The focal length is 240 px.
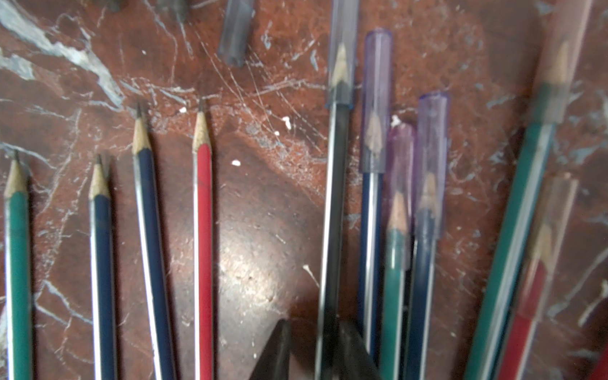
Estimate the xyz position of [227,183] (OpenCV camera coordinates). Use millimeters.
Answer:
(-31, -3, 101)

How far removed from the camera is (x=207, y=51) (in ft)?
0.330

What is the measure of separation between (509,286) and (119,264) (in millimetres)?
154

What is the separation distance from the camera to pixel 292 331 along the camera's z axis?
99 mm

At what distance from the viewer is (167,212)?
0.106m

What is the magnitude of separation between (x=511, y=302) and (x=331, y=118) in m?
0.087

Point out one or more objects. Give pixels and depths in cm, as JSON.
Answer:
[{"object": "dark grey pencil", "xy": [332, 217], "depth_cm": 8.9}]

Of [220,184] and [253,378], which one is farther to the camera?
[220,184]

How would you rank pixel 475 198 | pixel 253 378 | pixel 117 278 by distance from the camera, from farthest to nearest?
pixel 117 278 > pixel 475 198 > pixel 253 378

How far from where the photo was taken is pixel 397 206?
8.6 centimetres

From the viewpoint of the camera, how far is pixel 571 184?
76mm

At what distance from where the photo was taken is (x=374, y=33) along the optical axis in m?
0.084

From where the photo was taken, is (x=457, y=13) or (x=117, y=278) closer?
(x=457, y=13)

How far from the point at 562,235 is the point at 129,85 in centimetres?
17.0

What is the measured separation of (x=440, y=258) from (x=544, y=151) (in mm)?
47

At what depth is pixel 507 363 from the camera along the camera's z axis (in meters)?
0.081

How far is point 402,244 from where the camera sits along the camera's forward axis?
85 millimetres

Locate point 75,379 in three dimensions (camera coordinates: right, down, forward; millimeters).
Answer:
(-105, 81, 115)
